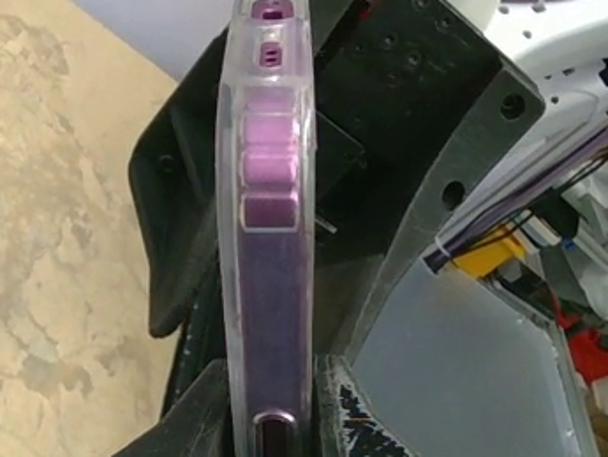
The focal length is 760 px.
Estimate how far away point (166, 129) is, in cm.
23.9
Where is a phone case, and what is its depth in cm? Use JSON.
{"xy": [266, 112], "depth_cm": 8.9}
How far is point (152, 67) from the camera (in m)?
0.765
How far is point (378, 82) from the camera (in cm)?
23.8
